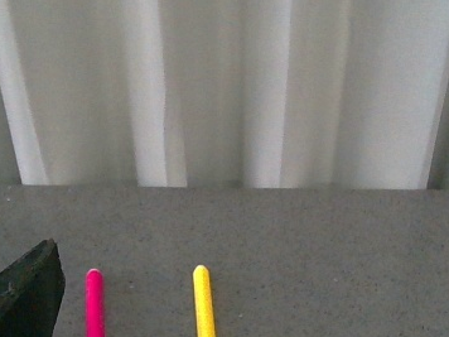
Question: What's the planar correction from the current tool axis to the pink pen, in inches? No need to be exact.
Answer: 5 inches to the left / 11 inches down.

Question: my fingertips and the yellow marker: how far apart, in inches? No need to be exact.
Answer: 14 inches.

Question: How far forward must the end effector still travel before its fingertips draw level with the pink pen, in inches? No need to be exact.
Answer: 9 inches.

